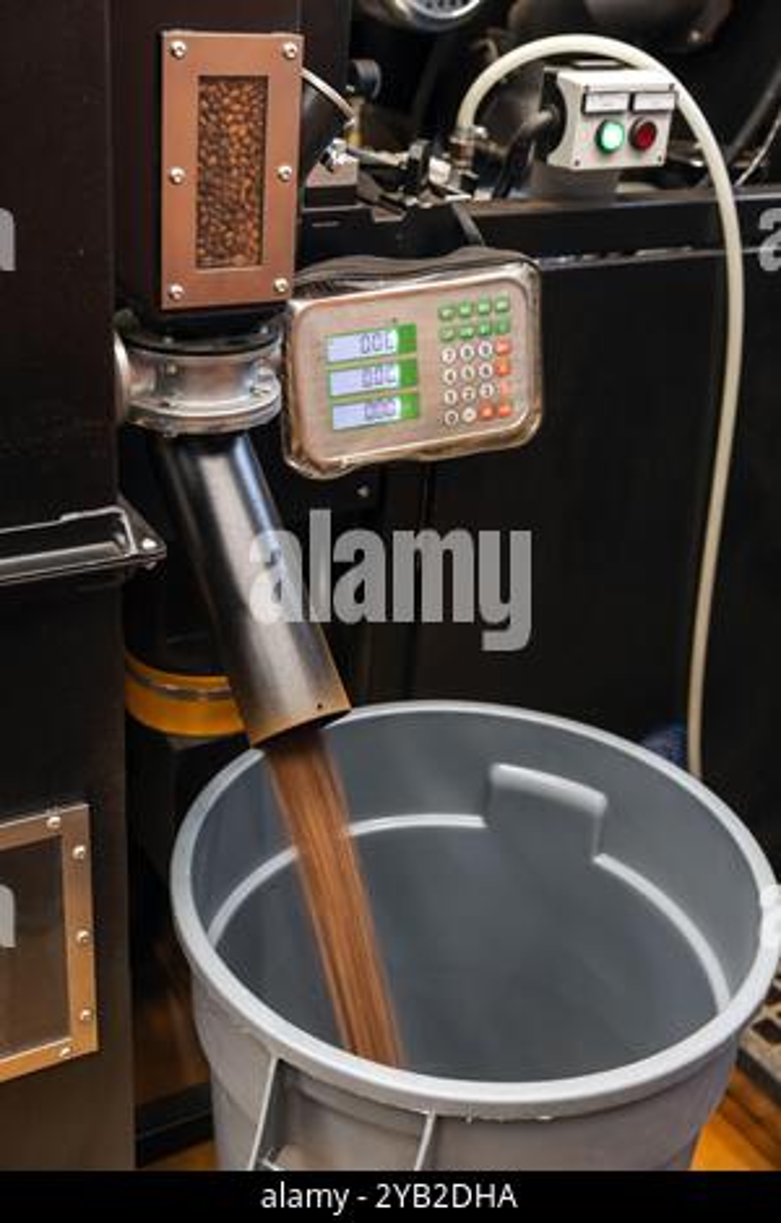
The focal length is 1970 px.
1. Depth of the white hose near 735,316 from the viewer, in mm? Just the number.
1980
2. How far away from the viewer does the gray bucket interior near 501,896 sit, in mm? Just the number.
1955
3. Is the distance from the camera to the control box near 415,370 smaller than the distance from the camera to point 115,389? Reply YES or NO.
NO.
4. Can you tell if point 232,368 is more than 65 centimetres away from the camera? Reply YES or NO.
YES.
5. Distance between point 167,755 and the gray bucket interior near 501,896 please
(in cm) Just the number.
35.8
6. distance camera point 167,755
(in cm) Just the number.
194.8
